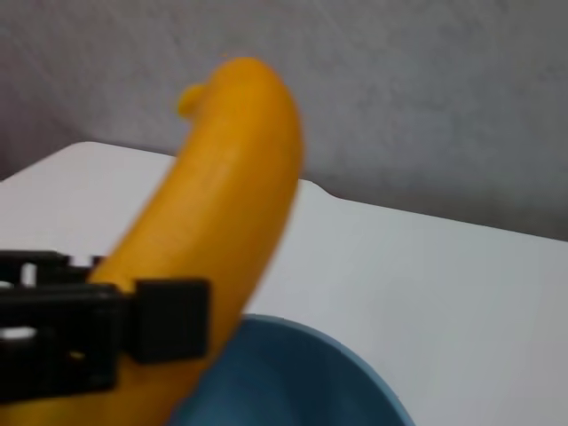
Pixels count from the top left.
* **distance from camera to the spot at (540, 384):** 353 mm
* **distance from camera to the spot at (6, 103):** 922 mm
* **distance from camera to the spot at (516, 205):** 526 mm
* **distance from camera to the spot at (307, 292):** 461 mm
* **distance from camera to the spot at (123, 124):** 782 mm
* **distance from camera to the spot at (43, 214):** 649 mm
* **the spot at (6, 103) to the spot at (540, 384) straight line:** 911 mm
